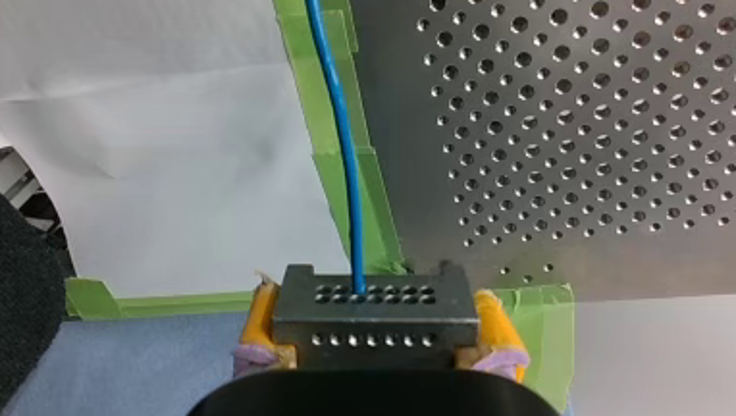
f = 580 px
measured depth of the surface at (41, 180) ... 485mm
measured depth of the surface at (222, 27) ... 345mm
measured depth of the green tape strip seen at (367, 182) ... 392mm
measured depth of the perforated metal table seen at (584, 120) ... 338mm
